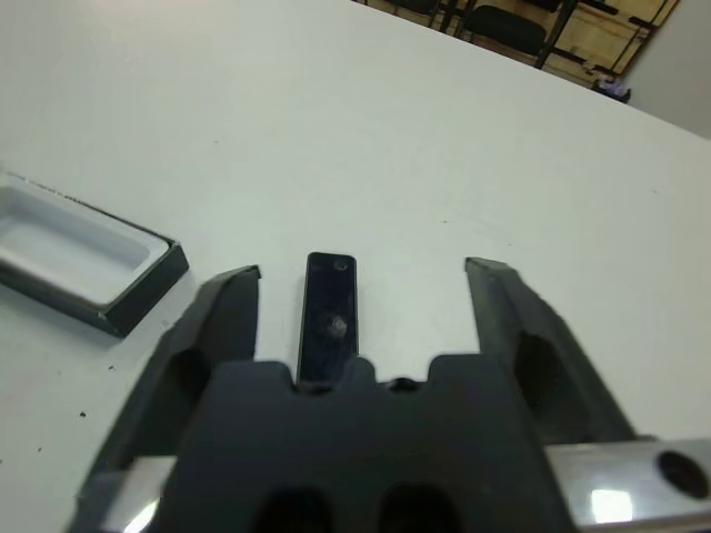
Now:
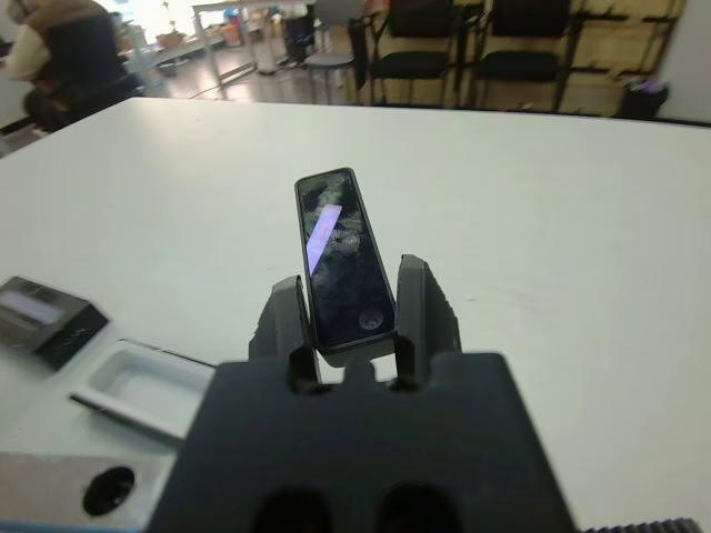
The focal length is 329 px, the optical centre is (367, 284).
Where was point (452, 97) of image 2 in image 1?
hidden
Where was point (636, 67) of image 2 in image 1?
[609, 65]
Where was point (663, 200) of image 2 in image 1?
[627, 174]
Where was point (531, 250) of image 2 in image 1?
[506, 189]
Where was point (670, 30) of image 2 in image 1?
[649, 37]
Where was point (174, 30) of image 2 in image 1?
out of view
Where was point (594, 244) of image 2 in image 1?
[563, 197]
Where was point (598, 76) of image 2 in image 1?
[574, 63]
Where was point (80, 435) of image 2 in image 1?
out of view
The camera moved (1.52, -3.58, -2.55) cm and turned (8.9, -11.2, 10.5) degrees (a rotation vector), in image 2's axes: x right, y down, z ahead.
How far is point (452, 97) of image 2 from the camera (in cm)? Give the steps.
In image 1: hidden, so can't triangulate
Depth ~ 242.7 cm
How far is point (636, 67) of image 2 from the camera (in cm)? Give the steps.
In image 1: (609, 65)
Lens distortion: too large to triangulate
Depth ~ 209.1 cm
